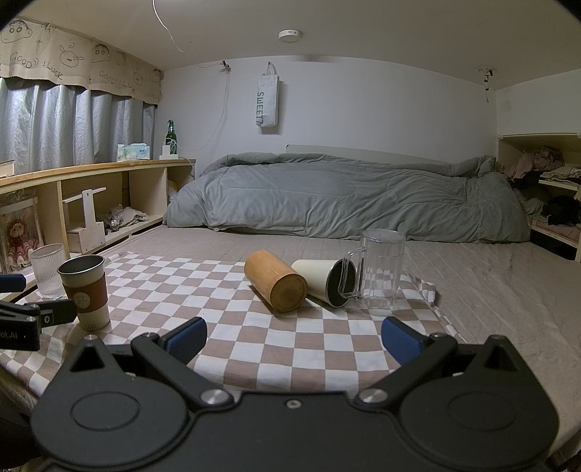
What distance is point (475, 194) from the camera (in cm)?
124.5

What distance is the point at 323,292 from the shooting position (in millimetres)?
433

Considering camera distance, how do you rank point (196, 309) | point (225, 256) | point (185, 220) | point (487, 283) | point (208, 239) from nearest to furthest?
point (196, 309)
point (487, 283)
point (225, 256)
point (208, 239)
point (185, 220)

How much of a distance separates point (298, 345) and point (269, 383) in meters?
0.080

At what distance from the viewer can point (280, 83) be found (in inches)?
53.20

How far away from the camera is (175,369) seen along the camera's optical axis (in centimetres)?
6.7

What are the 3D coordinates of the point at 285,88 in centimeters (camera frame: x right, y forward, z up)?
(-7.4, 135.9, 95.6)

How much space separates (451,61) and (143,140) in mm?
1896

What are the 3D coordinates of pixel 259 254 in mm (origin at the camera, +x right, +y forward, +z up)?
(-73, 496, -1)

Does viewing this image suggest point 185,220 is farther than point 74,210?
Yes

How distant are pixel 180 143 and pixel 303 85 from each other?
0.825m

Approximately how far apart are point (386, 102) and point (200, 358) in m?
1.585

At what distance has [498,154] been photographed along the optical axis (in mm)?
1336

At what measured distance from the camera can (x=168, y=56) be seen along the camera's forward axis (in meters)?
1.133

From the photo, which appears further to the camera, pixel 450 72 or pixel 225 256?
pixel 450 72

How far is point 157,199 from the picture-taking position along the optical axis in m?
1.243

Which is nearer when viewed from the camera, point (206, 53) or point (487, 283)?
point (487, 283)

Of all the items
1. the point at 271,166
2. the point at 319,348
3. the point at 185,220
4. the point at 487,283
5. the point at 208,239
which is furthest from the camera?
the point at 271,166

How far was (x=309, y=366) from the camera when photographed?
31.2cm

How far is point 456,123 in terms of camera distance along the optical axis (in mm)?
1336

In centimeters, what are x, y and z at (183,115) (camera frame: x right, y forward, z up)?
(-72.2, 142.5, 86.5)

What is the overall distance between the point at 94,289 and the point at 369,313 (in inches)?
17.28

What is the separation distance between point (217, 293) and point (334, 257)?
0.528 metres
